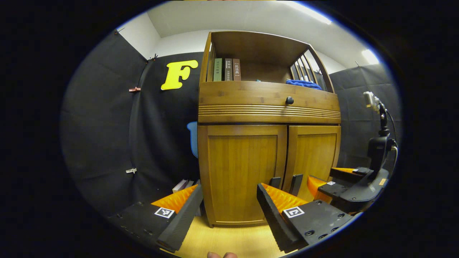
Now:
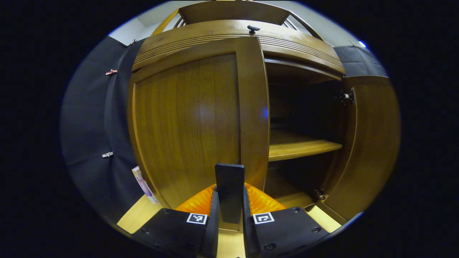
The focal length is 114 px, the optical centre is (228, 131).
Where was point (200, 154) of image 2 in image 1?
[256, 178]
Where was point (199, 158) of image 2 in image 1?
[255, 179]
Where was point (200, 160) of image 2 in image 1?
[255, 180]
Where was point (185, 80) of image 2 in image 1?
[252, 142]
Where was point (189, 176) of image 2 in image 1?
[246, 189]
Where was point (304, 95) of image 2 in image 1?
hidden
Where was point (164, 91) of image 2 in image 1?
[237, 145]
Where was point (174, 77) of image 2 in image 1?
[244, 139]
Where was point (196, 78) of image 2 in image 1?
[258, 142]
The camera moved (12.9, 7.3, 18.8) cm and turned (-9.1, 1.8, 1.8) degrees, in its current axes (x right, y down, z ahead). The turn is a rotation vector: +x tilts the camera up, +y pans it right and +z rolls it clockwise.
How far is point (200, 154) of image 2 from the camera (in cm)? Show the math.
In image 1: (256, 178)
Lens distortion: too large to triangulate
Depth ≈ 17.7 cm
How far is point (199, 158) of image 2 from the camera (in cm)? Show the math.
In image 1: (255, 179)
Lens distortion: too large to triangulate
Depth ≈ 17.9 cm
